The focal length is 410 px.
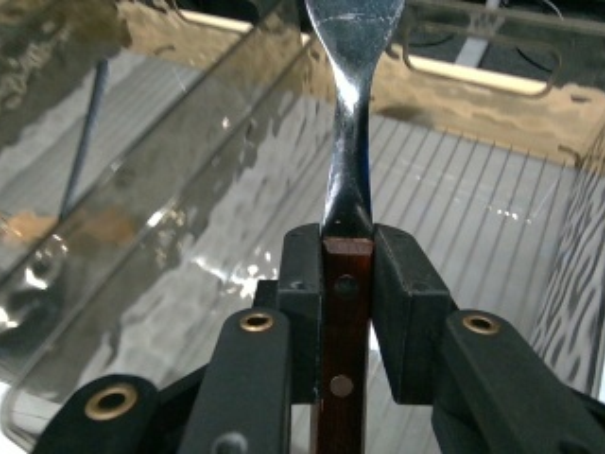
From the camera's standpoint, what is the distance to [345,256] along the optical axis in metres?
0.09

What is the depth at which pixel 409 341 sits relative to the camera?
0.07 meters

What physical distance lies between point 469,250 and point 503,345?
165 millimetres

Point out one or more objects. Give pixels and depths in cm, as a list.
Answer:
- metal utensil [348, 142]: 9.6 cm

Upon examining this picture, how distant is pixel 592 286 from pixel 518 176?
11.7 cm

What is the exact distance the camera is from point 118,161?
7.06 inches

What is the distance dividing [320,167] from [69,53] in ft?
0.70

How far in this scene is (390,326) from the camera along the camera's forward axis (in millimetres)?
79

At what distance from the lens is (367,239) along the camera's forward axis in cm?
9.4

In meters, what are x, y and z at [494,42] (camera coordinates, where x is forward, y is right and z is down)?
(0.219, 0.103, -0.099)

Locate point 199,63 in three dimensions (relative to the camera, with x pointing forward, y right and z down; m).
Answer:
(0.337, -0.085, -0.135)

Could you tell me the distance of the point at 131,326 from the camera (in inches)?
6.60

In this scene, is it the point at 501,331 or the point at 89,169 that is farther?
the point at 89,169

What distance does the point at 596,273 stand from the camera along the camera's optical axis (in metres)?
0.14

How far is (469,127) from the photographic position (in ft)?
0.85

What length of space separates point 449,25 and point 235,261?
17.5 centimetres

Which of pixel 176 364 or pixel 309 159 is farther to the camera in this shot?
pixel 309 159

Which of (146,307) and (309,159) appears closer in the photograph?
(146,307)
